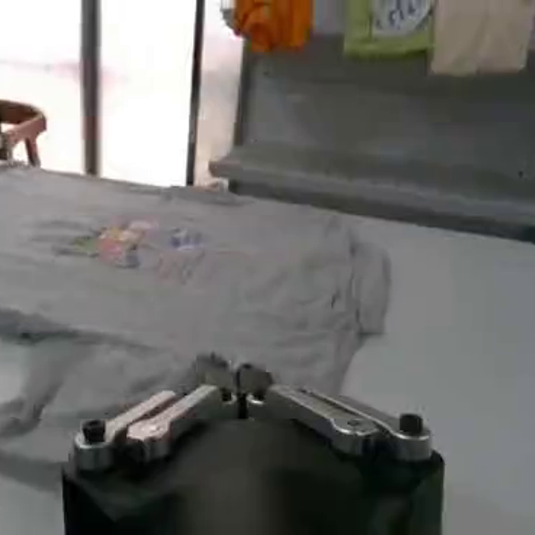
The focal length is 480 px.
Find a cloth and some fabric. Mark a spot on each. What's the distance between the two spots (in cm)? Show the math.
Cloth: at (130, 278), depth ≈ 43.8 cm
Fabric: at (483, 26), depth ≈ 100.3 cm
Difference in the image plane ≈ 82.1 cm
Depth difference = 100.3 − 43.8 = 56.5 cm
Straight-line distance = √(difference in the image plane² + depth difference²) = √(82.1² + 56.5²) = 99.7 cm
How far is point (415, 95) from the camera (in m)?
1.409
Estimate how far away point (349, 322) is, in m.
0.389
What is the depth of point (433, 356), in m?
0.356
